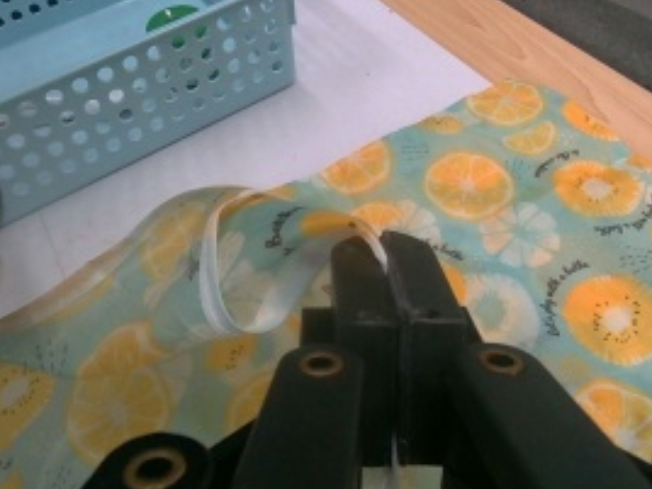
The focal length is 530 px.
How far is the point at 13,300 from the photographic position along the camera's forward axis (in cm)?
29.6

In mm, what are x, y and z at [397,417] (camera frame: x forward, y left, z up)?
(83, -11, -27)

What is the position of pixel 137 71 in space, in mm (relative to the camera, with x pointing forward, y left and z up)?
(300, 107, 98)

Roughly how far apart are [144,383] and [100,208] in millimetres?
129

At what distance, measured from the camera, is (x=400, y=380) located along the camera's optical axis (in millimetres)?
81

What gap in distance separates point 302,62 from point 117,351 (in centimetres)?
24.6

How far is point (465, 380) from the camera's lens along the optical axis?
0.227 ft

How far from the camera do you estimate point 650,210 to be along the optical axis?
0.281 m

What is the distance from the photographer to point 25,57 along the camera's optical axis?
0.426 meters

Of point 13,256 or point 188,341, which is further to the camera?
point 13,256

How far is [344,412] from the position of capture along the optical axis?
0.205 feet

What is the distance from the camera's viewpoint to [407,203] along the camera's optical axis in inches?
11.95

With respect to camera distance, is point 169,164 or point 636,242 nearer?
point 636,242

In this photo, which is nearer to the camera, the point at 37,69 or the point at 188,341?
the point at 188,341

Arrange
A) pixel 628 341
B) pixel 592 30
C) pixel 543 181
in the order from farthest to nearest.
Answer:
pixel 592 30 → pixel 543 181 → pixel 628 341

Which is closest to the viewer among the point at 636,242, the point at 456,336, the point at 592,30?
the point at 456,336

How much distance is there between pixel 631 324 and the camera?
250 mm

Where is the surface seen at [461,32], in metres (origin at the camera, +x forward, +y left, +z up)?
(0.431, -0.110, 0.173)

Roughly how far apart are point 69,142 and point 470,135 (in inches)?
9.42

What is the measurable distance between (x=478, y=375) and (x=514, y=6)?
163.9 cm

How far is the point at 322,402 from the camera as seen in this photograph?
2.53 inches

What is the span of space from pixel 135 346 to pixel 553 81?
33.9 cm

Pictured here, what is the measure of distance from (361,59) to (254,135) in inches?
4.10
